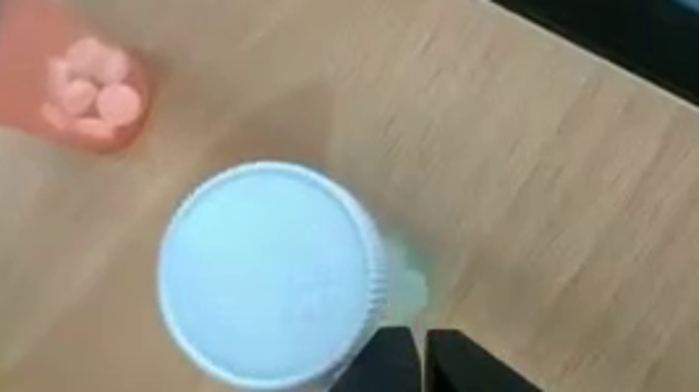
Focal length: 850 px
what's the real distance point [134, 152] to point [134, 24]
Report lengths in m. It comes to 0.026 m.
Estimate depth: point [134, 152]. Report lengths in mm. Close to 171 mm.
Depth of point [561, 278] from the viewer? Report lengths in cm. The depth is 14.9 cm.
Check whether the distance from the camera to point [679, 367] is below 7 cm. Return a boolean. false
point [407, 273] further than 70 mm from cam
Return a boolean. true
